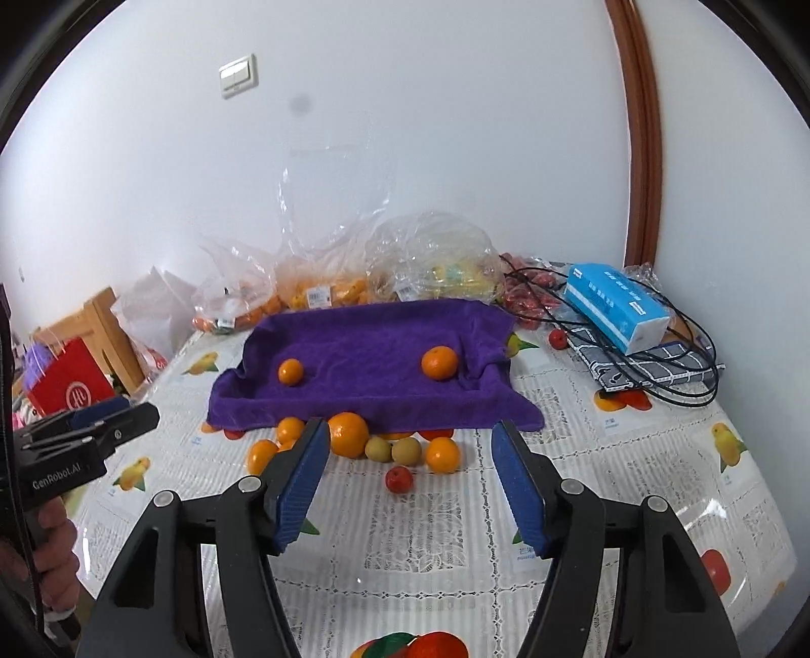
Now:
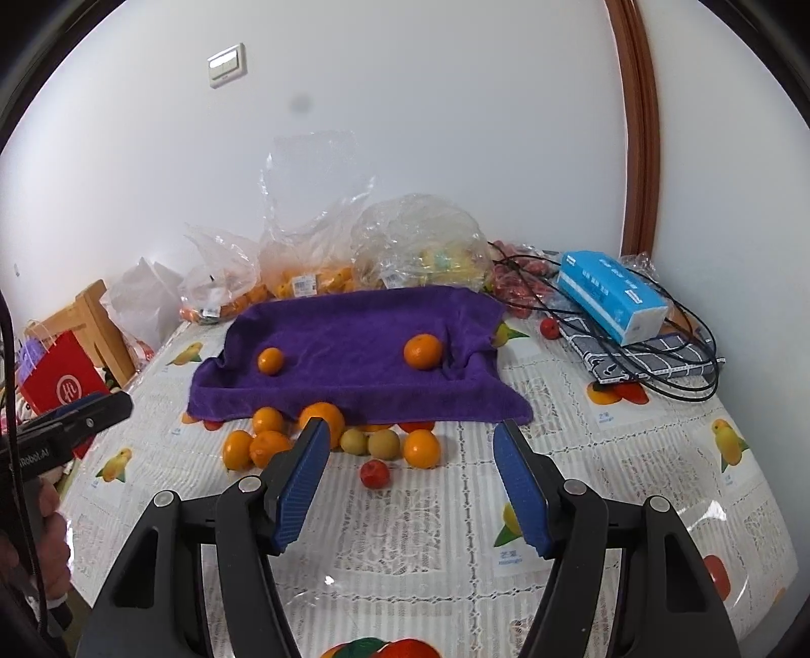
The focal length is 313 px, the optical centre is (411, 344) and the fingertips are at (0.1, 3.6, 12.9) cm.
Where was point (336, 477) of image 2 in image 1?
[362, 482]
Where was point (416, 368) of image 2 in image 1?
[433, 378]
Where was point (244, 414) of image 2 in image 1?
[266, 423]
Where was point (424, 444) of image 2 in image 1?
[445, 451]
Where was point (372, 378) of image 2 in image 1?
[390, 389]
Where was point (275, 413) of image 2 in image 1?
[299, 423]
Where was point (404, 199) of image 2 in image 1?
[420, 216]
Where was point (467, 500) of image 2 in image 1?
[486, 501]
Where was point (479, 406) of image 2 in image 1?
[494, 414]
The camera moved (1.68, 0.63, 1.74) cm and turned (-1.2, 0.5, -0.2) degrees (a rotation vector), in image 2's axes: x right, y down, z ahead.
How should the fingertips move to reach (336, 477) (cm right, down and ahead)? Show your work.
Same point in image 1: (362, 482)
Lens distortion: too large to triangulate
Depth ≈ 25.2 cm
Right of the camera ≈ -6.5 cm
Down from the camera ≈ 11.7 cm
Offset = (right, down, depth) - fingertips = (-6.5, 11.7, 25.2) - (0.1, 3.6, 12.9) = (-6.6, 8.1, 12.3) cm
Would closing now pinch that exact spot? no
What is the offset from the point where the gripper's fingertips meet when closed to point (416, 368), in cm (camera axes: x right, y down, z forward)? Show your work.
Same point in image 1: (433, 378)
Lens distortion: small
Corrected for the turn = (433, 378) rotated by (1.2, -0.5, 0.2) degrees = (430, 371)
Shift in x = 430 - 416 = 14 px
Pixels from centre = 430 - 411 = 19 px
Depth = (focal length × move right - pixels from centre × move ahead) / shift = (313 × 1.68 - 19 × 1.74) / 14 = (525.84 - 33.06) / 14 = 492.78 / 14 = 35.2 cm
Right of the camera = (x - centre x) × depth / focal length = (416 - 411) × 35.2 / 313 = 0.6 cm
Down from the camera = (y - centre y) × depth / focal length = (368 - 344) × 35.2 / 313 = 2.7 cm
Offset = (right, down, depth) - fingertips = (0.6, 2.7, 35.2) - (0.1, 3.6, 12.9) = (0.5, -0.9, 22.3) cm
Would closing now pinch that exact spot? no
